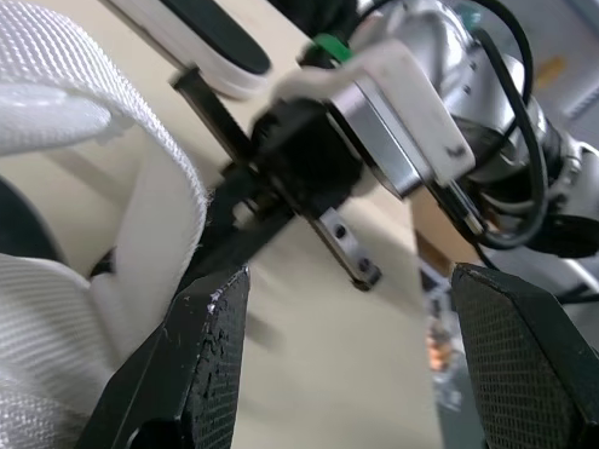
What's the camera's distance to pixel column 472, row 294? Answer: 9.4 centimetres
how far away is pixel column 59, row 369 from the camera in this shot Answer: 8.7 centimetres
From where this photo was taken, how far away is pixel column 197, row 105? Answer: 20.1 centimetres
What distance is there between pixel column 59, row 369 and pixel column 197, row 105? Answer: 13.7 centimetres
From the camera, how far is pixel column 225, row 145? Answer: 20.9 centimetres
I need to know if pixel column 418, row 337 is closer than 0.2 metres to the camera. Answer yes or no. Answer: no
